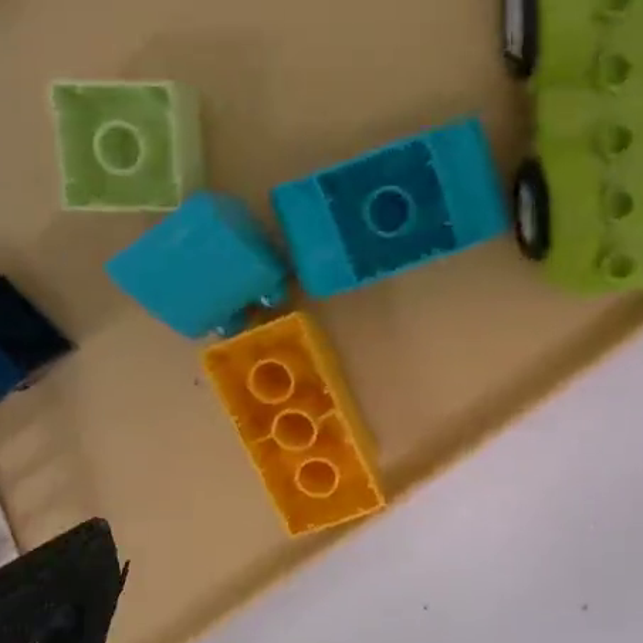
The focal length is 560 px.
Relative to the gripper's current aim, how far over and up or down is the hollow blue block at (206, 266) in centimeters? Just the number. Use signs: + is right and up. [-4.7, 2.8]
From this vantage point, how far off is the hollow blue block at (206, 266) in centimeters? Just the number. 14.3
